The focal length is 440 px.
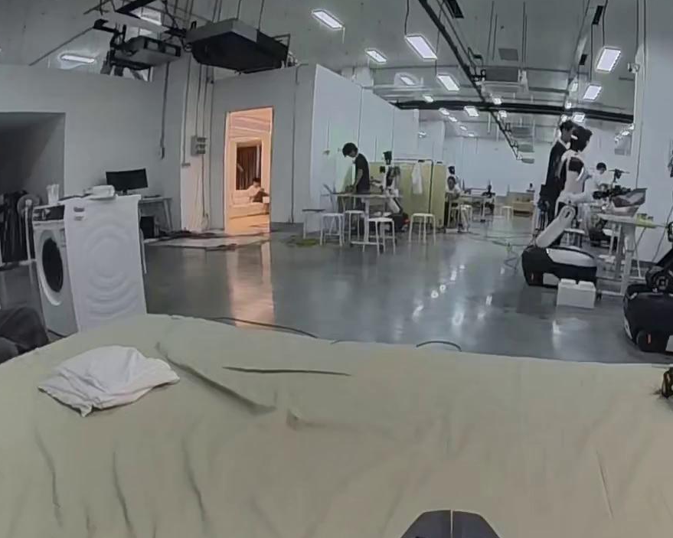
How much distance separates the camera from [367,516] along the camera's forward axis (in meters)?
0.451

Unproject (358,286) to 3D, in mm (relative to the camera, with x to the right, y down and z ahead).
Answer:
(194, 153, 3849)

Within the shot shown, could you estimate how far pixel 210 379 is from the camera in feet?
2.754

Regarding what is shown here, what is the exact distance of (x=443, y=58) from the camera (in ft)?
23.617

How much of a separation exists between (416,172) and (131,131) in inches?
197.83

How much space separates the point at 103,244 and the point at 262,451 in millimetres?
2450

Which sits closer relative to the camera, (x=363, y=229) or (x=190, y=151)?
(x=363, y=229)

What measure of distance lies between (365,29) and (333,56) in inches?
30.06

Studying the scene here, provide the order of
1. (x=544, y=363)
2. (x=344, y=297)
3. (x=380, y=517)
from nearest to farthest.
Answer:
(x=380, y=517) → (x=544, y=363) → (x=344, y=297)

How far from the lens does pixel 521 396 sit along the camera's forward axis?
0.725m

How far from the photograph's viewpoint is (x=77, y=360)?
2.849 ft

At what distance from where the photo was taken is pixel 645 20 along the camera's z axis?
14.201 feet

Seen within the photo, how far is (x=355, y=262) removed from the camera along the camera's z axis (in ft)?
15.938

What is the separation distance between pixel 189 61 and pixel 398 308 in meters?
6.586

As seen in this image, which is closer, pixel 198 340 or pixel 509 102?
pixel 198 340

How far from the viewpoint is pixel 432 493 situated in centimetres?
48.4

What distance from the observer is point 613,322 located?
2.583m

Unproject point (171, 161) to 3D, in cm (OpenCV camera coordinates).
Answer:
(-303.0, -193.4, 752.8)

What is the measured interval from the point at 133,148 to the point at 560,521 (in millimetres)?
8216

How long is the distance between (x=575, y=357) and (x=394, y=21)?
6.940 meters

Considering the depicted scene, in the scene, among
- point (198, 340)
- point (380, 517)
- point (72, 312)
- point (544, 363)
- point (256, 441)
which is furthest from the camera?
point (72, 312)

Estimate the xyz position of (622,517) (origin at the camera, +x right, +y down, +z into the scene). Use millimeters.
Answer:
(326, 296, 376)

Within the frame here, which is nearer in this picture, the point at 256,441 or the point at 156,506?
the point at 156,506
